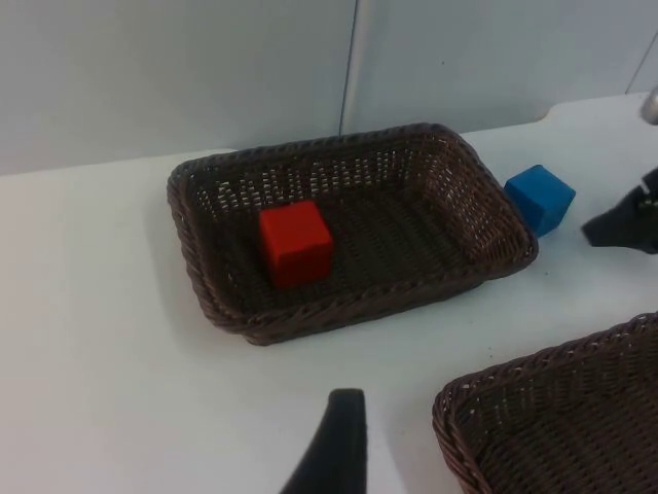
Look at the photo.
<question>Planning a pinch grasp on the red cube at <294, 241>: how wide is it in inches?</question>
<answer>In reality, the red cube at <294, 241> is 2.2 inches wide.</answer>
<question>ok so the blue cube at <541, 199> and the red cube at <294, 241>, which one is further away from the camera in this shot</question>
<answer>Of the blue cube at <541, 199> and the red cube at <294, 241>, the one with the larger depth is the blue cube.</answer>
